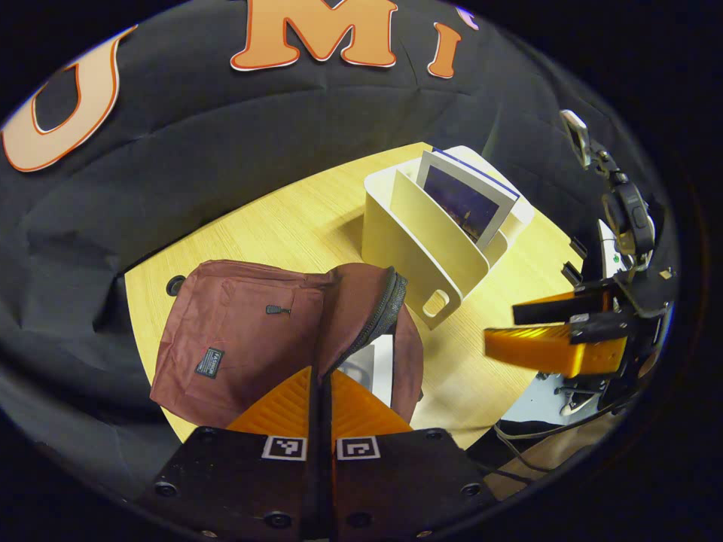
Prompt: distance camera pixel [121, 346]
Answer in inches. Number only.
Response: 11.9

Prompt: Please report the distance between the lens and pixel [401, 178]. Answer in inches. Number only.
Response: 14.9

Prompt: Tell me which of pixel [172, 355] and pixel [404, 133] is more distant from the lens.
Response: pixel [404, 133]

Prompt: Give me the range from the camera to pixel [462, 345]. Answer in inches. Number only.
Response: 15.7

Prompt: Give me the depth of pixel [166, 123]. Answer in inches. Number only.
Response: 8.1

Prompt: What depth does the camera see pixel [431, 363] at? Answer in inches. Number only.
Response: 14.8

